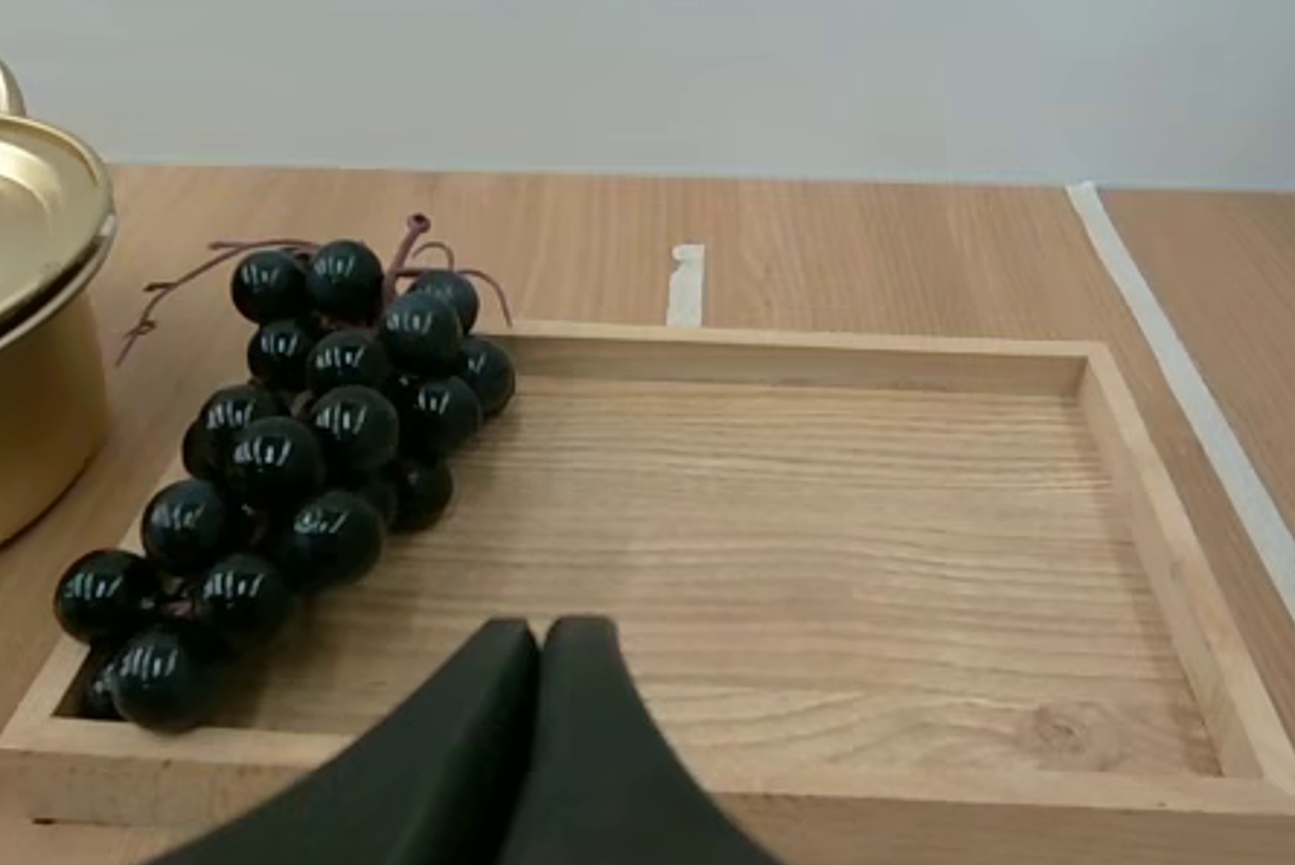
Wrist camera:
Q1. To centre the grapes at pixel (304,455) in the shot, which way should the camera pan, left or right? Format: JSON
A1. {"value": "left"}

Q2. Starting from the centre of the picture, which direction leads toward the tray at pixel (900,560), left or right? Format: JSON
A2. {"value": "right"}

